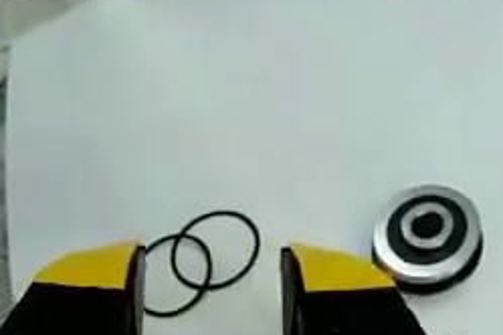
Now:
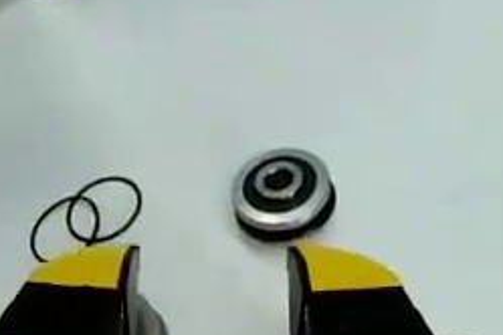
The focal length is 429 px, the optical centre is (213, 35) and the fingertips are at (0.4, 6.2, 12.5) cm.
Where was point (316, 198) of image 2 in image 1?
[465, 248]
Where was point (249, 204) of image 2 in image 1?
[394, 254]
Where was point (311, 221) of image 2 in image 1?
[457, 274]
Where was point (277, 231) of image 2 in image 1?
[421, 284]
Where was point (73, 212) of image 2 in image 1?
[178, 253]
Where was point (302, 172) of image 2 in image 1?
[452, 217]
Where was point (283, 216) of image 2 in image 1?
[431, 269]
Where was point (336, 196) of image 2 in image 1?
[482, 241]
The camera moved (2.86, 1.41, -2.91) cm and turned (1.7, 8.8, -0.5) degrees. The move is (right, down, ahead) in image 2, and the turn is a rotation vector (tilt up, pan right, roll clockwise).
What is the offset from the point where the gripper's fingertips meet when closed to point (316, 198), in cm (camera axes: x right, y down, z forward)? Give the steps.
In image 1: (465, 248)
Lens distortion: too large to triangulate
Depth ≈ 15.7 cm
Right of the camera ≈ 4.0 cm
Down from the camera ≈ 6.4 cm
Offset = (right, down, depth) - fingertips = (4.0, 6.4, 15.7) - (0.4, 6.2, 12.5) = (3.6, 0.2, 3.2) cm
Between the fingers? no
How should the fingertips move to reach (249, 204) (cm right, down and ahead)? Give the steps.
In image 1: (394, 254)
Lens distortion: too large to triangulate
Depth ≈ 16.3 cm
Right of the camera ≈ 1.4 cm
Down from the camera ≈ 6.8 cm
Offset = (right, down, depth) - fingertips = (1.4, 6.8, 16.3) - (0.4, 6.2, 12.5) = (1.0, 0.6, 3.8) cm
Between the fingers? no
